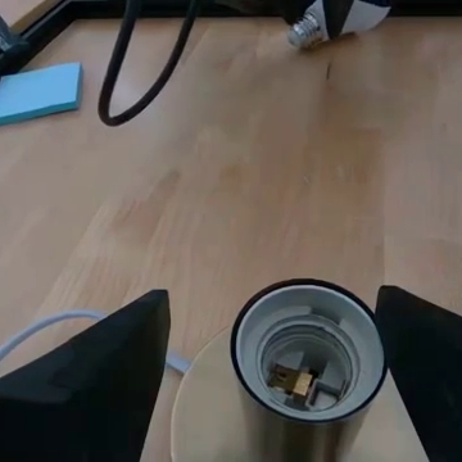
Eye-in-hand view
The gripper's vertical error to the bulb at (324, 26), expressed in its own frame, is 10cm up.
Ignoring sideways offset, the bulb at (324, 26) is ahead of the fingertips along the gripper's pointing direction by 29cm.
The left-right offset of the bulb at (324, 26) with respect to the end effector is 6cm right.
